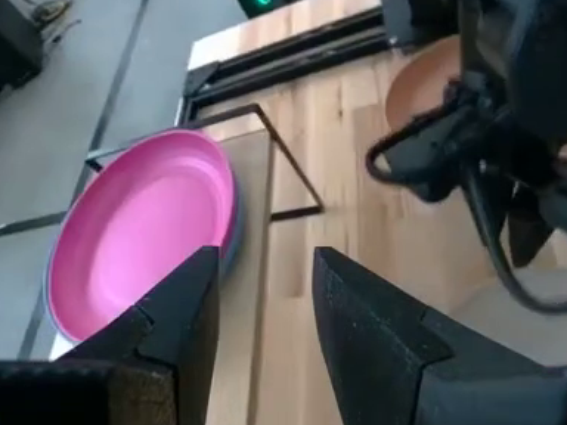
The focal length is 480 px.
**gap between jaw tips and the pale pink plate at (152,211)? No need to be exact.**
Approx. 33 centimetres.

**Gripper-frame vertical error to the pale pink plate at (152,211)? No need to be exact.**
11 centimetres down.

